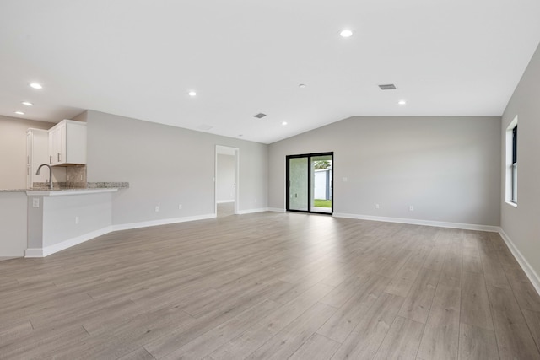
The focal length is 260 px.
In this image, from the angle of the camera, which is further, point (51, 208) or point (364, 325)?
point (51, 208)

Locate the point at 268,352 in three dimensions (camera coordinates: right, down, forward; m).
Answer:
(-0.01, 1.09, 1.64)

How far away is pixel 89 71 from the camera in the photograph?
3756 mm

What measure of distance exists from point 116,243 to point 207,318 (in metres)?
3.27

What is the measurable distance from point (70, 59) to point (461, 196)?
7829 mm

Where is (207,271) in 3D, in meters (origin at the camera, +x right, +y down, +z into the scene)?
(-0.74, 1.10, 3.11)

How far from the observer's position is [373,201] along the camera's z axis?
7.27 m

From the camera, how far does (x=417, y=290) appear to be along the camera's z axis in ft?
8.62

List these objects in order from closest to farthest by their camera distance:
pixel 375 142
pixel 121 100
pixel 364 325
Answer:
pixel 364 325, pixel 121 100, pixel 375 142

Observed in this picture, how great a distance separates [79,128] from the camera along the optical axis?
520cm

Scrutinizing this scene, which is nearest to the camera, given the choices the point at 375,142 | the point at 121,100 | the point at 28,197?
the point at 28,197

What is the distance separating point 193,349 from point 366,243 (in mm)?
3670

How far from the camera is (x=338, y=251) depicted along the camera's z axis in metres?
4.04

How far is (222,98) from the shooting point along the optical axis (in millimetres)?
5207

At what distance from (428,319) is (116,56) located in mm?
4475

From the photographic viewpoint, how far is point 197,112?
594 centimetres

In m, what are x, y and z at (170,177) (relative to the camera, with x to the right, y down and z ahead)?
(-2.57, -0.07, 6.68)

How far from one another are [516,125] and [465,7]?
3062 millimetres

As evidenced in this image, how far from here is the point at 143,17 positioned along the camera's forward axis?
269 cm

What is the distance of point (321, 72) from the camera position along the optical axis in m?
4.24

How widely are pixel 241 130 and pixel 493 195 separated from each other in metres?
6.34

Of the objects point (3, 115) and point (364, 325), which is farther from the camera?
point (3, 115)

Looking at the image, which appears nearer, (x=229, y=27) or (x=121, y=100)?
(x=229, y=27)
